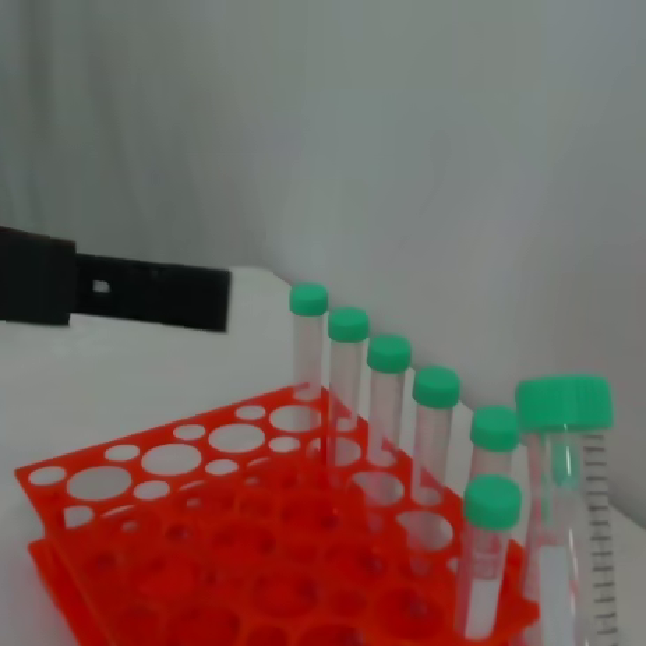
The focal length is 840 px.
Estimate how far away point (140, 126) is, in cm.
90.6
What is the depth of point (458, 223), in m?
0.554
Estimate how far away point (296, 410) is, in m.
0.470
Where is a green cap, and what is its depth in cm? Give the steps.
Pixel: (491, 505)
Endpoints: (463, 502), (521, 502)
Apparent size = 521 - 463 = 58 px
Physical size ≈ 2.0 cm
Depth = focal length · physical size / apparent size = 840 · 2.0 / 58 = 29.0 cm
